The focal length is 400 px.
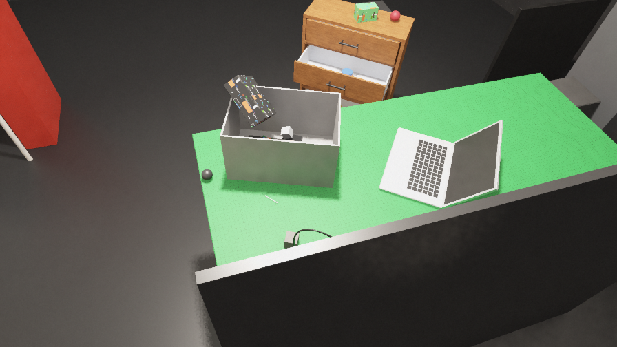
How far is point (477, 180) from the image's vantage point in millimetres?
1323

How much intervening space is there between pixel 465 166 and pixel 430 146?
0.18m

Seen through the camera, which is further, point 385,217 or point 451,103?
point 451,103

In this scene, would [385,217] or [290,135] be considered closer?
[385,217]

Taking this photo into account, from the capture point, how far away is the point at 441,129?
164.5 cm

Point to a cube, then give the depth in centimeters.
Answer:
[290,238], 123.9 centimeters

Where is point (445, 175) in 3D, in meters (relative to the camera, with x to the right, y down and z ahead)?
(0.508, 0.006, 1.475)

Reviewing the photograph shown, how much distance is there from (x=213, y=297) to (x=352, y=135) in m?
1.09

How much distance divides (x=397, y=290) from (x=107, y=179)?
2163mm

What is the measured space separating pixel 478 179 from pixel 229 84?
87.3 centimetres

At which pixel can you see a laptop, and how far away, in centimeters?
(443, 166), 150.0 centimeters

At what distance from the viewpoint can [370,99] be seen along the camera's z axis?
2254mm

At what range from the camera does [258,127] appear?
1.57 metres

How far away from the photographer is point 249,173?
139.0 centimetres

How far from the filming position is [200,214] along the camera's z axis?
2.35 m

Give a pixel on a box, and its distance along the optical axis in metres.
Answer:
(250, 99), 1.265 metres

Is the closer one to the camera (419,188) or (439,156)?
(419,188)

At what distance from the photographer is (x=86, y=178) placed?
97.03 inches

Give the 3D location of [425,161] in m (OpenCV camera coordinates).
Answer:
(0.444, -0.046, 1.511)

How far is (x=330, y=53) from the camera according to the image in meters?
2.42
